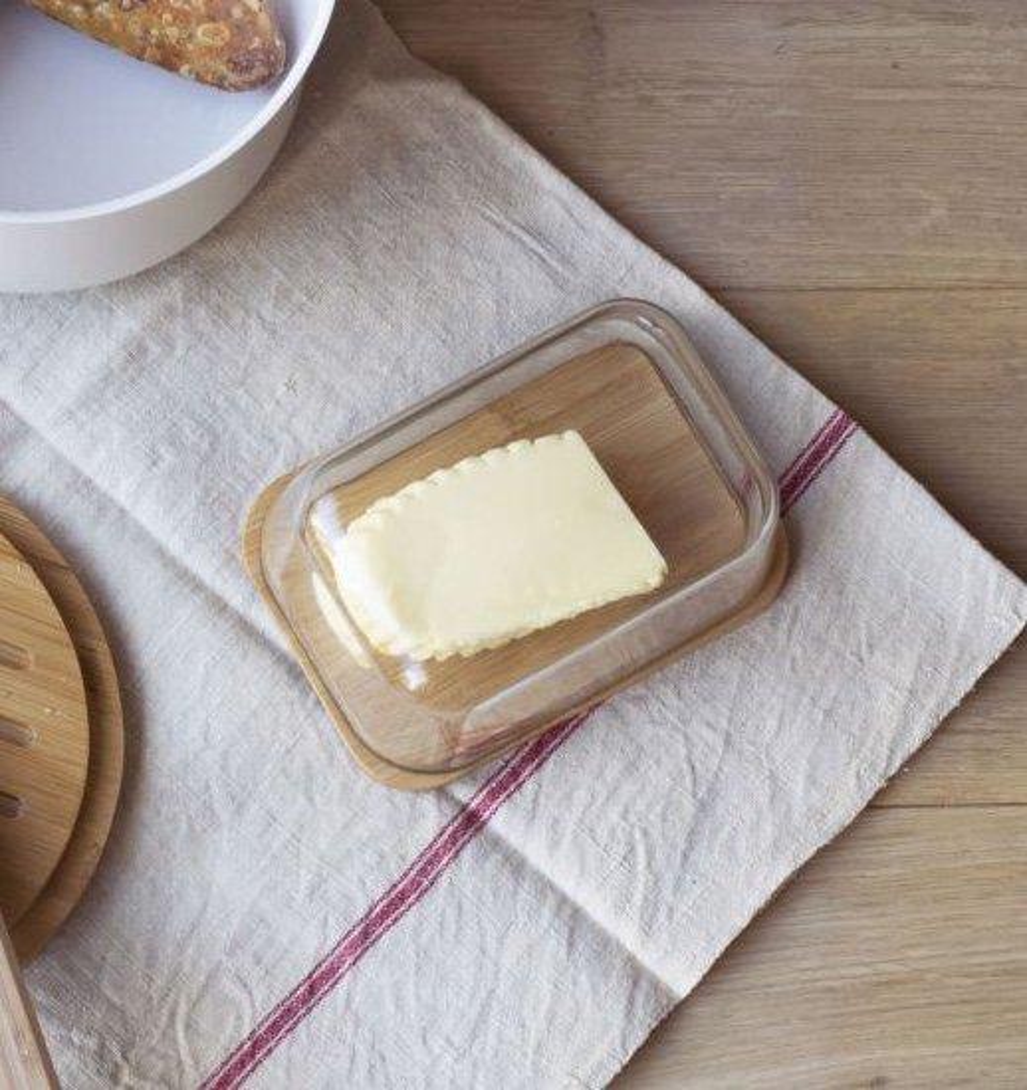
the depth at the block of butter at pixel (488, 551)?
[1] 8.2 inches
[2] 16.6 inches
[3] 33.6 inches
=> 3
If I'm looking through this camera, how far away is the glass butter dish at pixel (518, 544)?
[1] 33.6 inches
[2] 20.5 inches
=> 1
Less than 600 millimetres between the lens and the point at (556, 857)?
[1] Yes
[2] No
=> 2
